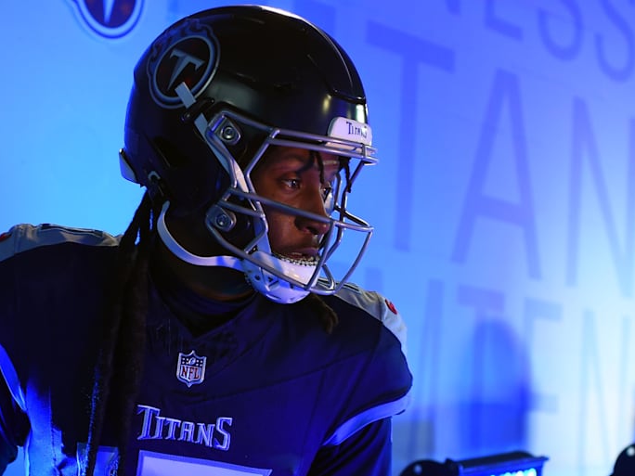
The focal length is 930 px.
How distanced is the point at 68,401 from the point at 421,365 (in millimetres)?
1490

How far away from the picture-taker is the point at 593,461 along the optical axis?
313cm

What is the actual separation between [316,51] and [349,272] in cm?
29

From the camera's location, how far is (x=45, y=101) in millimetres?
1736

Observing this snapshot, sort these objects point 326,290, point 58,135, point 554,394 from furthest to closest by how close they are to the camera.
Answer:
point 554,394, point 58,135, point 326,290

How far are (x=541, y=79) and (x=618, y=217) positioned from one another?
628 millimetres

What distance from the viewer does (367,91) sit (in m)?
2.35

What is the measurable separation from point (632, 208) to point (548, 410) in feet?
2.72

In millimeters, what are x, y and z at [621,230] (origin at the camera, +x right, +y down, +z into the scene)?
(1043, -25, 3219)

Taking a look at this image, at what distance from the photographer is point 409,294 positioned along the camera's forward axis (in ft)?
8.09

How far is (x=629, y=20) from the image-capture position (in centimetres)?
328

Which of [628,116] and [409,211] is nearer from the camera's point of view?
[409,211]

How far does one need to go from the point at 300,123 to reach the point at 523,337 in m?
1.84

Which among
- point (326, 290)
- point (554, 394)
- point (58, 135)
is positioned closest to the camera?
point (326, 290)

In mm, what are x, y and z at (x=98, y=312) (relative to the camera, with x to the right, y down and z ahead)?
(-274, 93, 1166)

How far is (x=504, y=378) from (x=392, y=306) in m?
1.54

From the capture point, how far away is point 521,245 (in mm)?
2804

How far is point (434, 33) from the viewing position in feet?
8.38

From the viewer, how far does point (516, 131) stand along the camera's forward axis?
2.79 meters

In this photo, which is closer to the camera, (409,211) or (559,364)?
(409,211)

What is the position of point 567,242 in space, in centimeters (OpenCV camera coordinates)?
(80, 1, 298)

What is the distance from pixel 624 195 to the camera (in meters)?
3.23

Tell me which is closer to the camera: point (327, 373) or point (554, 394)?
point (327, 373)
